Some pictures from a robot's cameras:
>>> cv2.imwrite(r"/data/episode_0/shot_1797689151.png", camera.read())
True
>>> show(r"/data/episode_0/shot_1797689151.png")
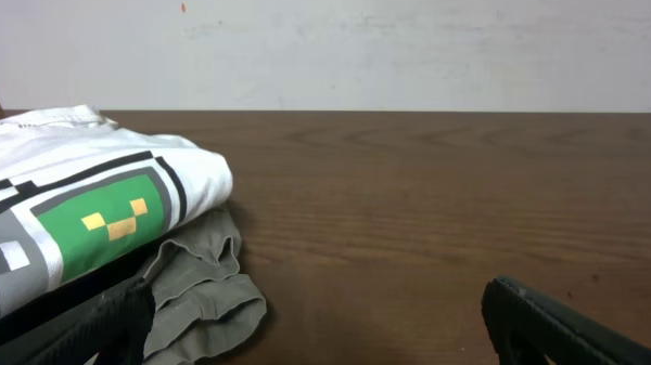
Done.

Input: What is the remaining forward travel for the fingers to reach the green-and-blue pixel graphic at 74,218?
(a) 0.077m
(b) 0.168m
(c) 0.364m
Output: (a)
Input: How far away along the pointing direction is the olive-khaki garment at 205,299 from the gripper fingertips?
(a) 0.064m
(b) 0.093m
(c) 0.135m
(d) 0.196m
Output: (b)
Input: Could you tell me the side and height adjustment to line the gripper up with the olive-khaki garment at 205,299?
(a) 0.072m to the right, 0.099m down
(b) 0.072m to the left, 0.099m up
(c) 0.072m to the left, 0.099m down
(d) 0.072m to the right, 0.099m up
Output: (c)
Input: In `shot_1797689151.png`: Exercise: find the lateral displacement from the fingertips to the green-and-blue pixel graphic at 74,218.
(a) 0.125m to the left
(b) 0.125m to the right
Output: (a)
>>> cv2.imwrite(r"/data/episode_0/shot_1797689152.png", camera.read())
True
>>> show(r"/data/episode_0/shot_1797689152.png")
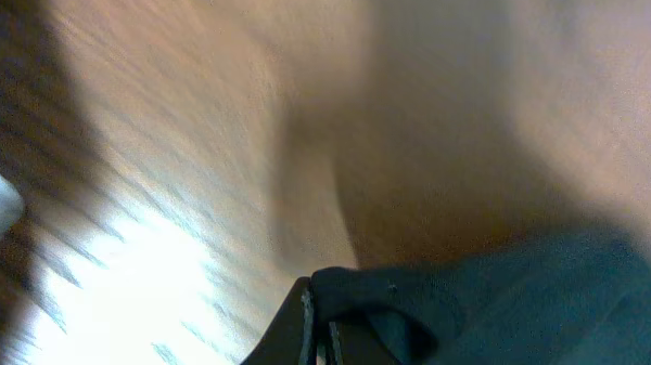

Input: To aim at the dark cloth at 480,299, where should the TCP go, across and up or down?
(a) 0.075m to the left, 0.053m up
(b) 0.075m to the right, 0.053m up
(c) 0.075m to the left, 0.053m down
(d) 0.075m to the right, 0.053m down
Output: (d)
